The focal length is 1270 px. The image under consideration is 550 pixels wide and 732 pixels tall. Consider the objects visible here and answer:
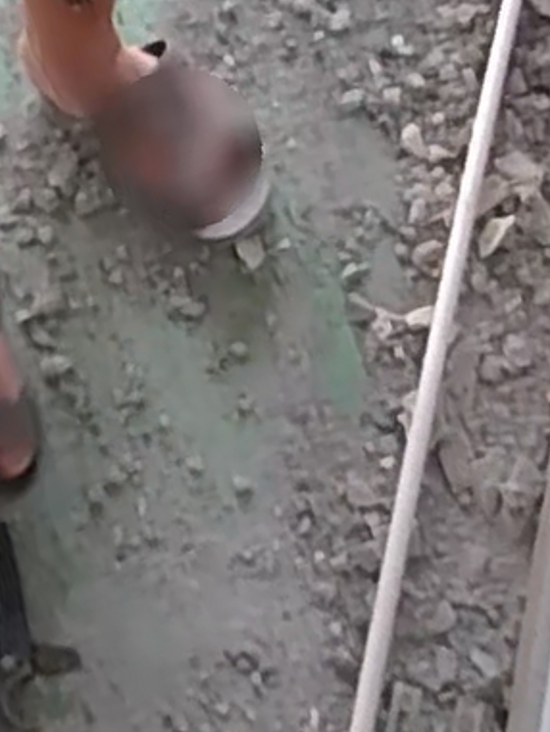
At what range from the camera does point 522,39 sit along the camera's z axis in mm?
1118

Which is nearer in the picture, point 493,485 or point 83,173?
point 493,485

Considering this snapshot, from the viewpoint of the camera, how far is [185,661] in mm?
980

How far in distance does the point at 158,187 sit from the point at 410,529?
36.0 centimetres

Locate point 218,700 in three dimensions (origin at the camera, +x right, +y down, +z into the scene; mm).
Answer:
(-42, 246, 970)

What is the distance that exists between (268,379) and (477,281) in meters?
0.192

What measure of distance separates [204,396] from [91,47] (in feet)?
0.967

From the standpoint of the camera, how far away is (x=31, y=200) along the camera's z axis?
108.7cm

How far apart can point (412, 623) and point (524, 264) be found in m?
0.307

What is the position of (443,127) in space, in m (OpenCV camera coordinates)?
(0.147, -0.208, 1.093)

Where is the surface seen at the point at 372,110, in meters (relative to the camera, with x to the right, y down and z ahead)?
(0.086, -0.226, 1.109)

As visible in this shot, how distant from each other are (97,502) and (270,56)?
0.423 meters

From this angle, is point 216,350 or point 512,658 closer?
point 512,658

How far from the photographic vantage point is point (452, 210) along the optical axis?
3.519 ft

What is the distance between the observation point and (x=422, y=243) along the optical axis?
3.500 feet

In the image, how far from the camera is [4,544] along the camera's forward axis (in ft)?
3.287

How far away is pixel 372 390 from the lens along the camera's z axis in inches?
40.51

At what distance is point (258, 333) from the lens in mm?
1053

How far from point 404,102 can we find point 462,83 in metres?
0.053

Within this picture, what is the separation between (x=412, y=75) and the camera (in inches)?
43.88
